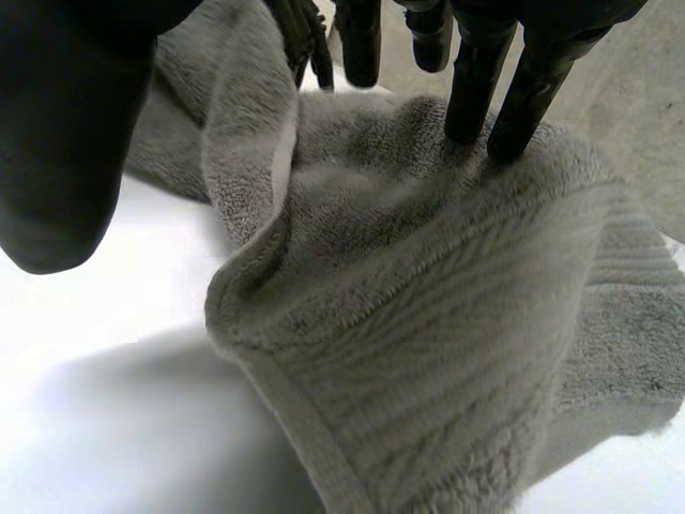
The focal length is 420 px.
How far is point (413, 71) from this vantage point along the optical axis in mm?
839

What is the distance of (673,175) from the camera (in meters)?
0.59

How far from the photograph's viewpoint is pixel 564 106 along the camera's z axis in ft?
2.19

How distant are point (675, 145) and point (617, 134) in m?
0.07

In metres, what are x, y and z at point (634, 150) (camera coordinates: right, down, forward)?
(0.436, -0.152, 0.616)

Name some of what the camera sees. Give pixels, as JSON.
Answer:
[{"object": "towel", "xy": [428, 343]}]

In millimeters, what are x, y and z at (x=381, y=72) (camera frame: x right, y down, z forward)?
(90, -384, 891)

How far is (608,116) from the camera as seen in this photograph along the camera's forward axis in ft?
2.07

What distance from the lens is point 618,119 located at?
0.62 m

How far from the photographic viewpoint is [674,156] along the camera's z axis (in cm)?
58.5

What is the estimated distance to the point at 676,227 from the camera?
597mm

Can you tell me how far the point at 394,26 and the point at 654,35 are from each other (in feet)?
1.49

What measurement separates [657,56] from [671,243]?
0.858 ft

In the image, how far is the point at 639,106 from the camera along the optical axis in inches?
23.75
